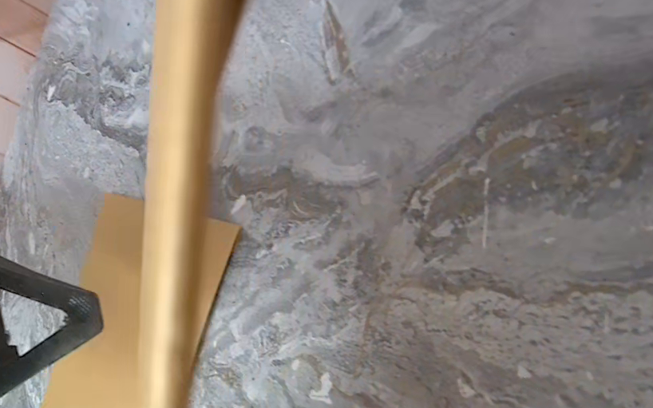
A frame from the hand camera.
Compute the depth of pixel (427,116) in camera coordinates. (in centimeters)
27.1 centimeters

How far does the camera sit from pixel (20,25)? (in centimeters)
65.5 centimeters

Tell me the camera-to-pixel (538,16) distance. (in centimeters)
25.8 centimeters

